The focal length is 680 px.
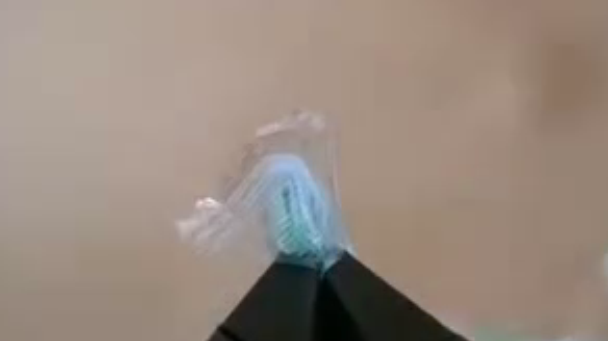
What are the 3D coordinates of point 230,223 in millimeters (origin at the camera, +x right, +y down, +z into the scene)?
(-23, 16, 203)

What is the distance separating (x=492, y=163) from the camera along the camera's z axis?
0.32m

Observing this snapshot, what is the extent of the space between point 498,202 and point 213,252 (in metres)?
0.17

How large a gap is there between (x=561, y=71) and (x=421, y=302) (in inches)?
7.27

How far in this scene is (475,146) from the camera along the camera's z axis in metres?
0.31

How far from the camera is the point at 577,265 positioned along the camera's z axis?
15.29 inches

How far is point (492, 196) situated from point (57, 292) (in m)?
0.22

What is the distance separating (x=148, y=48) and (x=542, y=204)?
0.810 ft

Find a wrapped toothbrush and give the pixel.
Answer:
(275, 200)

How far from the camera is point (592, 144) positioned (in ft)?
1.36

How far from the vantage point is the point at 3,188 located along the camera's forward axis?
152 millimetres

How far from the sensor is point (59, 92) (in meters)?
0.16

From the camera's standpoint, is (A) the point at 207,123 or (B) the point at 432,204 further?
(B) the point at 432,204

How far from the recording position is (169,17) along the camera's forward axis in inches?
7.50

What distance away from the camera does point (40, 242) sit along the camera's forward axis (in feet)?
0.52

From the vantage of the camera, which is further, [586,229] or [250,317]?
[586,229]

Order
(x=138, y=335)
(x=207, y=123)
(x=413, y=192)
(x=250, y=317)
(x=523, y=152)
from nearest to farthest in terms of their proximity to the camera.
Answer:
(x=250, y=317)
(x=138, y=335)
(x=207, y=123)
(x=413, y=192)
(x=523, y=152)

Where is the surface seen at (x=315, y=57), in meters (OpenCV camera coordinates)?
(0.004, -0.040, 0.235)
